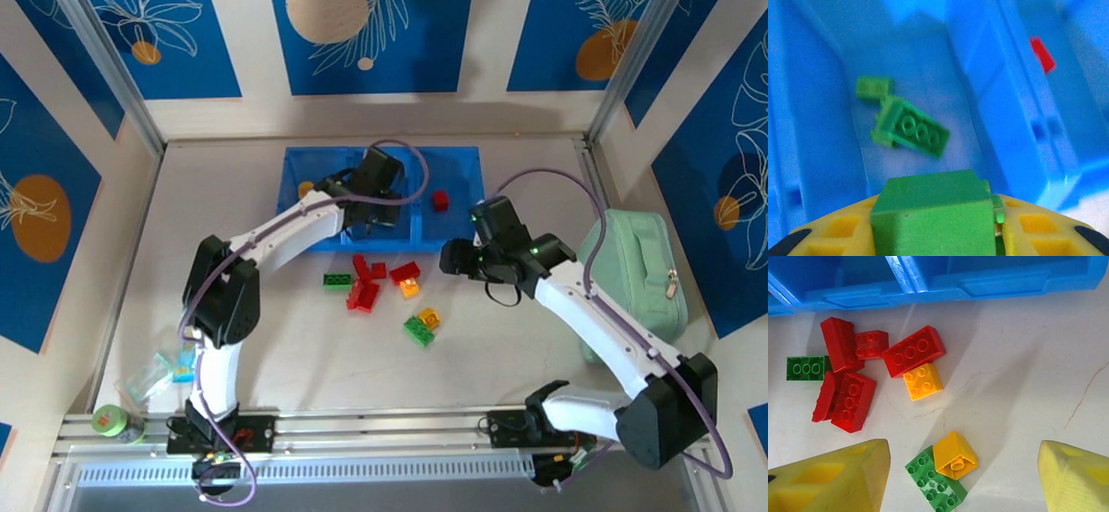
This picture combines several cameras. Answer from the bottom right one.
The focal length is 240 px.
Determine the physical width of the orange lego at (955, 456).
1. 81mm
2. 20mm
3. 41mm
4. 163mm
3. 41mm
